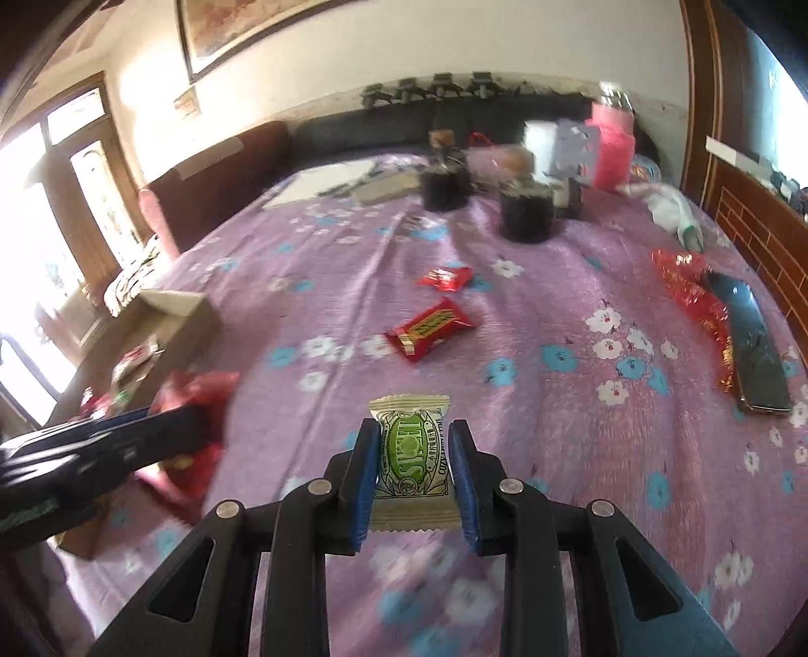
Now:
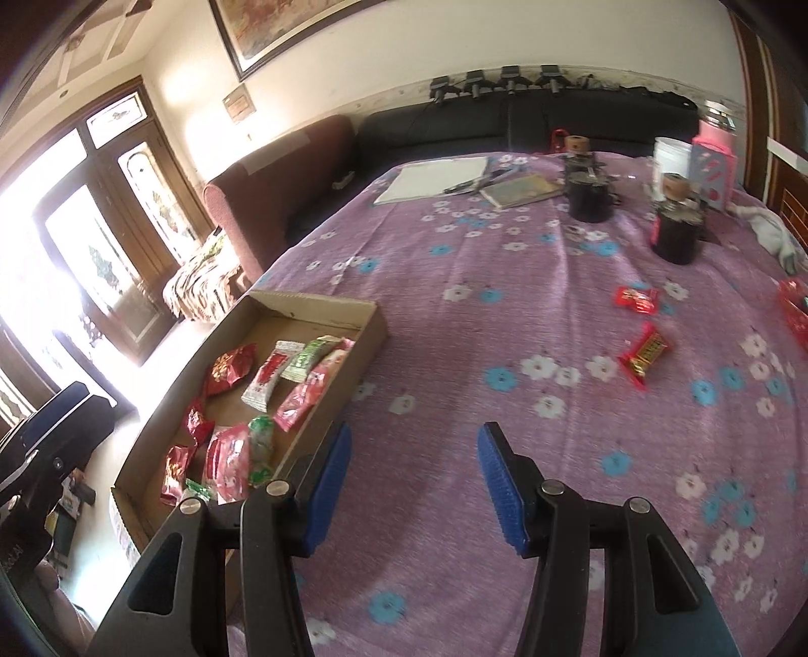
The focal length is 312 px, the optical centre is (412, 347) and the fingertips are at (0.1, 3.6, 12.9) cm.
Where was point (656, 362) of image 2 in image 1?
[446, 340]
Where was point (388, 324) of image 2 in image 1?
[222, 315]
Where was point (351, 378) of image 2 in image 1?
[174, 359]
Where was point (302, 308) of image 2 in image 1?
[168, 303]
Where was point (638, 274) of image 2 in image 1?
[460, 254]
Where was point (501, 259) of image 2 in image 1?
[328, 252]
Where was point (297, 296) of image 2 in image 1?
[163, 293]
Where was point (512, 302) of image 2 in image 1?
[320, 290]
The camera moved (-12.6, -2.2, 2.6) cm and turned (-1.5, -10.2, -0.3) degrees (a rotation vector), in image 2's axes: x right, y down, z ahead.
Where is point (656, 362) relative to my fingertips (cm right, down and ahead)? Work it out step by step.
Match in image 1: (446, 340)
Lens distortion: too large to triangulate
Estimated depth ≈ 18.5 cm
Right of the camera ≈ 18.8 cm
Down from the camera ≈ 1.2 cm
Offset = (right, down, depth) − fingertips = (18.8, 1.2, 18.5) − (0.1, 3.6, 12.9) = (18.7, -2.4, 5.6) cm
Between the fingers? no
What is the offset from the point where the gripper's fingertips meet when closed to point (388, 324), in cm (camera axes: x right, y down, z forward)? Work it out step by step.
Match in image 1: (222, 315)
Lens distortion: too large to triangulate
Estimated depth ≈ 29.4 cm
Right of the camera = (x − centre x) × depth ÷ focal length = (388 − 412) × 29.4 ÷ 312 = -2.3 cm
Down from the camera = (y − centre y) × depth ÷ focal length = (324 − 347) × 29.4 ÷ 312 = -2.2 cm
Offset = (right, down, depth) − fingertips = (-2.3, -2.2, 29.4) − (0.1, 3.6, 12.9) = (-2.4, -5.8, 16.5) cm
Between the fingers? no
